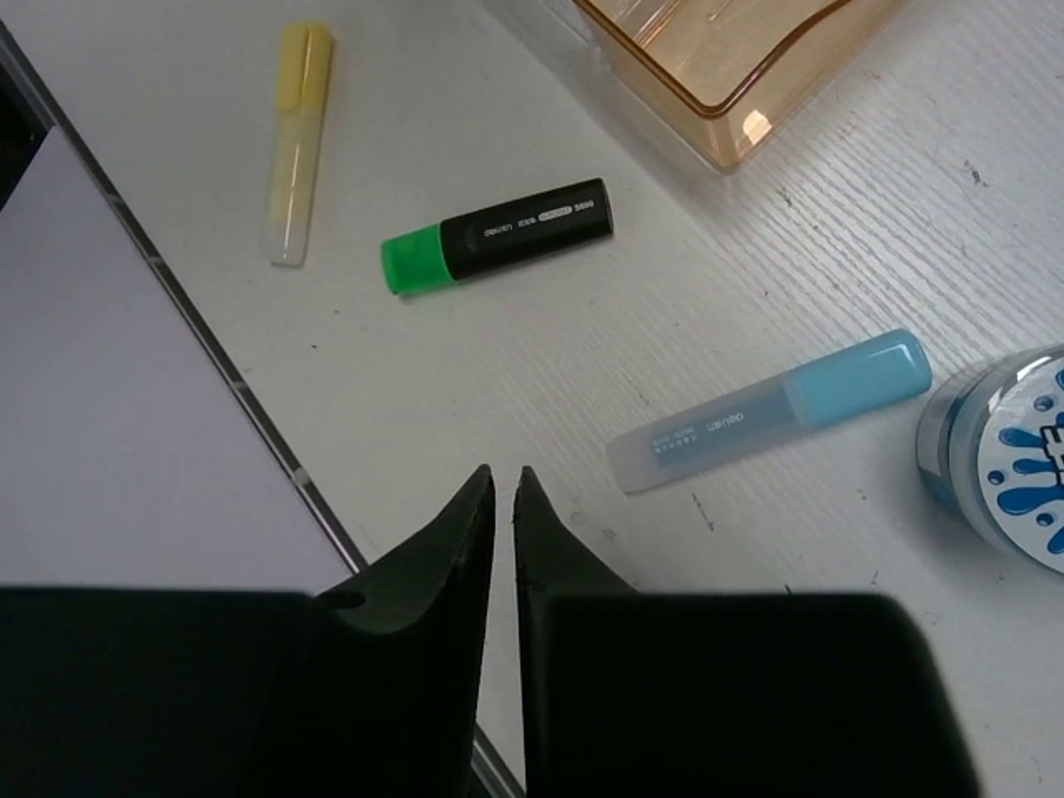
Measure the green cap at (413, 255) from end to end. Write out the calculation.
True size ~ 2.5 cm
Endpoints: (407, 233), (422, 290)
Apparent size = sqrt((422 - 407)**2 + (290 - 233)**2) = 59 px
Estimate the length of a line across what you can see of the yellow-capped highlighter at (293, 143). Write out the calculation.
True size ~ 2.0 cm
Endpoints: (276, 142), (318, 146)
Apparent size = sqrt((318 - 276)**2 + (146 - 142)**2) = 42 px
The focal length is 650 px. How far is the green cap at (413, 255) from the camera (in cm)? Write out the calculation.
Depth = focal length * true size / apparent size = 650 * 2.5 / 59 = 27.5 cm
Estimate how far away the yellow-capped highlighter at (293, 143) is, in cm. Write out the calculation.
Depth = focal length * true size / apparent size = 650 * 2.0 / 42 = 31.0 cm
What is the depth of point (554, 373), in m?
0.282
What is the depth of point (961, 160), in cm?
22.7
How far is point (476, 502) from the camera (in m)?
0.121
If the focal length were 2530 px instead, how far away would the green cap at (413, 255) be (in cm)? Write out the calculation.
Depth = focal length * true size / apparent size = 2530 * 2.5 / 59 = 107.2 cm
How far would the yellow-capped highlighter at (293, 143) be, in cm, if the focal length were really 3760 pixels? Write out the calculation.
Depth = focal length * true size / apparent size = 3760 * 2.0 / 42 = 179.0 cm
